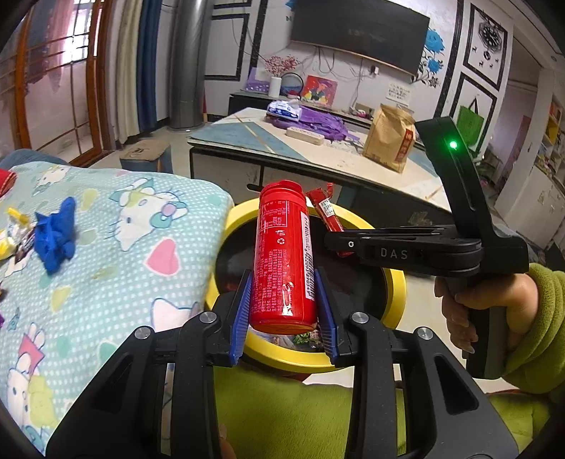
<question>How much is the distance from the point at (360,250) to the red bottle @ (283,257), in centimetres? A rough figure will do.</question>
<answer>It's about 7 centimetres.</answer>
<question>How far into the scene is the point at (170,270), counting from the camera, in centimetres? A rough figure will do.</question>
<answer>That's 16 centimetres.</answer>
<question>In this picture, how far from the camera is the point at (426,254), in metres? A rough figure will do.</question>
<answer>0.11 metres, roughly.</answer>
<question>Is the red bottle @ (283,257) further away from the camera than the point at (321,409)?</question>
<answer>no</answer>
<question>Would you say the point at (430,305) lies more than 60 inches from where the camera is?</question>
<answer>no</answer>
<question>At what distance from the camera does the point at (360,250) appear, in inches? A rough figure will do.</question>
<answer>Depth: 6 inches.</answer>
